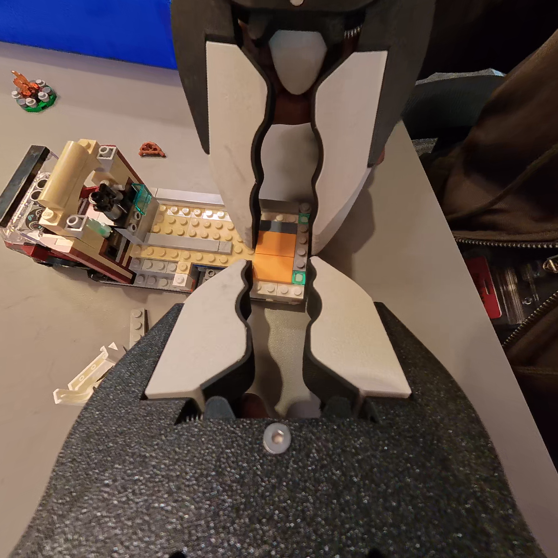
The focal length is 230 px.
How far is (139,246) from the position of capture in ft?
0.490

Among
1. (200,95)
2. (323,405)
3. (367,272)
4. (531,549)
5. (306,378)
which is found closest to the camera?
(531,549)

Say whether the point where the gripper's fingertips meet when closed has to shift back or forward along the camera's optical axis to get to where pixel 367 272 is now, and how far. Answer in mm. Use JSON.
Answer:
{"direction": "forward", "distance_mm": 24}

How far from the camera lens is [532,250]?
156mm

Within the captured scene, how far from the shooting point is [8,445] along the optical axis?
13.2 cm

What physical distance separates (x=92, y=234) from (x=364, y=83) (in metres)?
0.142

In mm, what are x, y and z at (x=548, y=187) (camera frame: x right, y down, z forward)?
(167, -57, 146)

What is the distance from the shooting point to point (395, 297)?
0.531 feet

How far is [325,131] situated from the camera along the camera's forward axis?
0.104m

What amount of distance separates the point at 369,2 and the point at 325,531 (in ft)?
0.475

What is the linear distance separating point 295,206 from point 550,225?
0.161 meters

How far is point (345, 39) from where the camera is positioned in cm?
9.5

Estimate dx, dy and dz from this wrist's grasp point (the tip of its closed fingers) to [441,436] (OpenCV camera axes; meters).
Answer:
(0.038, 0.046, -0.090)

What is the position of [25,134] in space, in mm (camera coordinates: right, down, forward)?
(-223, -128, 206)

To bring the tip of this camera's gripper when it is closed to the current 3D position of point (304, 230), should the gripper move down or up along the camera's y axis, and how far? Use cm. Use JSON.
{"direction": "up", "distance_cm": 2.1}

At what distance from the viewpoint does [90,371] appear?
0.140 m

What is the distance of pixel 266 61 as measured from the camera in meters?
0.114

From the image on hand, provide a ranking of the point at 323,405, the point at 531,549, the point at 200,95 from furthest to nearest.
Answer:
the point at 323,405, the point at 200,95, the point at 531,549

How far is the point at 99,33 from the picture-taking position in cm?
21.6

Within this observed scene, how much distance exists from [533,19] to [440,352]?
0.905 feet

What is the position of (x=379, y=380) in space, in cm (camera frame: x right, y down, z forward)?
(2.8, 2.8, 6.5)

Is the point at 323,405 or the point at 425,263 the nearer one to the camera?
the point at 323,405

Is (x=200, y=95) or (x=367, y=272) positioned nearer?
(x=200, y=95)

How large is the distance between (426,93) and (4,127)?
0.481 m

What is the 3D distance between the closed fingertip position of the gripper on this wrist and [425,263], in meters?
0.110

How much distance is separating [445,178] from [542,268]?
4.44 inches

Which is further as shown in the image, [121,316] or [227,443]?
[121,316]
